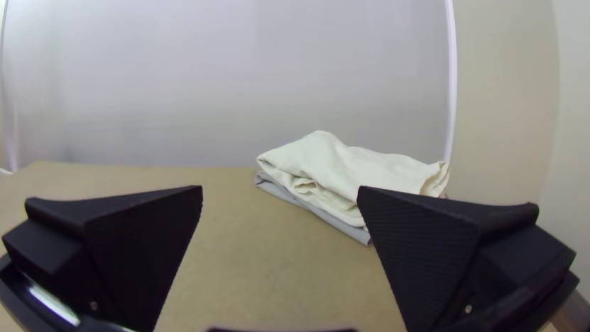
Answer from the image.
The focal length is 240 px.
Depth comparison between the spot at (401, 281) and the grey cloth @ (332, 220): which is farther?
grey cloth @ (332, 220)
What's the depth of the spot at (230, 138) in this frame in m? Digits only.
0.639
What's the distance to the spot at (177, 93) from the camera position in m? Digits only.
0.588
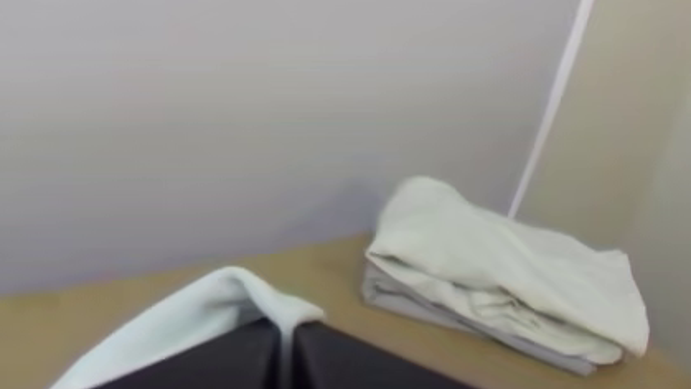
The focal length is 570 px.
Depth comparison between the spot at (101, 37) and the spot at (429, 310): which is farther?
spot at (429, 310)
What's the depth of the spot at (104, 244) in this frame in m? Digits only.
0.581
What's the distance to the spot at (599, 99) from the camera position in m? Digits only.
1.051
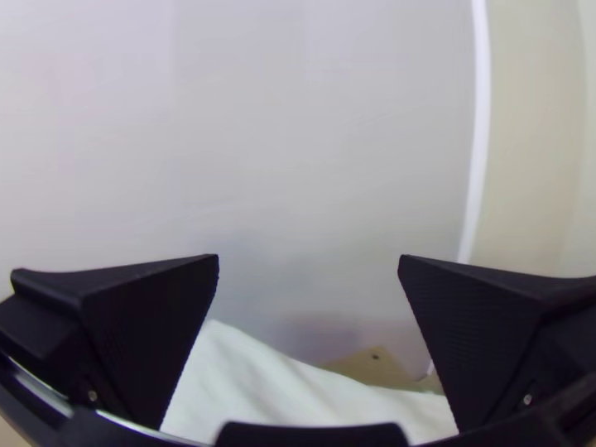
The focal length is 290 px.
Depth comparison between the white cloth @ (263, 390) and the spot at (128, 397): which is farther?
white cloth @ (263, 390)
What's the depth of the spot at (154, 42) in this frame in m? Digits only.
0.227
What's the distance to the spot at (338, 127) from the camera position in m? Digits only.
0.335
